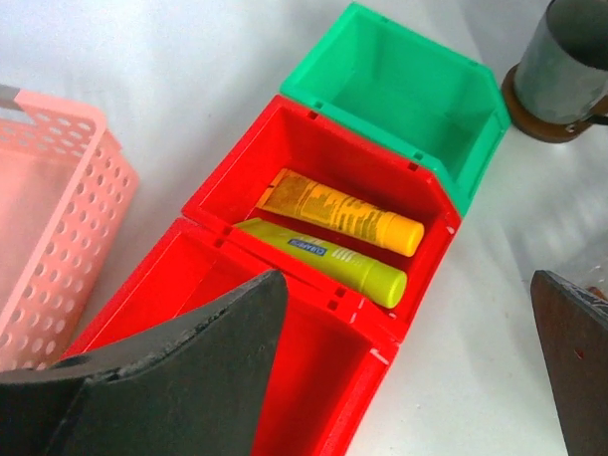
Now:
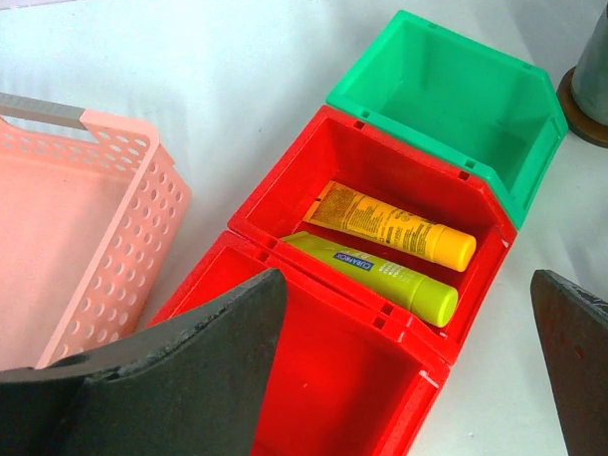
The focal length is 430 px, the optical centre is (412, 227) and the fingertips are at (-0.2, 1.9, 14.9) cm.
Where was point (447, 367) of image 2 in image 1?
[396, 345]
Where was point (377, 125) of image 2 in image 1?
[330, 116]
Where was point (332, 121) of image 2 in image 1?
[286, 111]
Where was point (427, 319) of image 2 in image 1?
[377, 300]
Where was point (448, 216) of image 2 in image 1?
[397, 204]
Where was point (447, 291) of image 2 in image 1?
[396, 274]
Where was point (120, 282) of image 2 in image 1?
[66, 269]
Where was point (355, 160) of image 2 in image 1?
[308, 149]
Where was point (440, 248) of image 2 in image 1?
[390, 235]
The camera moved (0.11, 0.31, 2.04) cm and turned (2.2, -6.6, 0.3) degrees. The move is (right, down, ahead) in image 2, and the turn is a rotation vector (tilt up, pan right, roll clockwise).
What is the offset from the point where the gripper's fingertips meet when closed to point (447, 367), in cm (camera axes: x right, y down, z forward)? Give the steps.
Same point in image 1: (396, 345)
Lens distortion: small
Without the rotation = (396, 345) rotated by (-2.2, 6.6, -0.3) degrees = (446, 363)
Shift in y = 363 − 367 = -4 px, too small to triangulate
Estimated depth ≈ 29.9 cm
Right of the camera = (x − centre x) × depth ÷ focal length = (447 − 412) × 29.9 ÷ 430 = 2.4 cm
Down from the camera = (y − centre y) × depth ÷ focal length = (367 − 227) × 29.9 ÷ 430 = 9.7 cm
From the fingertips = (right, down, depth) − fingertips = (2.4, 9.7, 29.9) − (-0.2, 1.9, 14.9) = (2.6, 7.8, 15.0) cm
Between the fingers? no
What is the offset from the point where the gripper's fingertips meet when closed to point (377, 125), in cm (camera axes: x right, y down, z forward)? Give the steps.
Same point in image 1: (330, 116)
Lens distortion: small, but the shift is too small to rely on once the turn is undone
Estimated depth ≈ 32.4 cm
Right of the camera = (x − centre x) × depth ÷ focal length = (377 − 412) × 32.4 ÷ 430 = -2.6 cm
Down from the camera = (y − centre y) × depth ÷ focal length = (125 − 227) × 32.4 ÷ 430 = -7.7 cm
From the fingertips = (right, down, depth) − fingertips = (-2.6, -7.7, 32.4) − (-0.2, 1.9, 14.9) = (-2.4, -9.6, 17.5) cm
Between the fingers? no
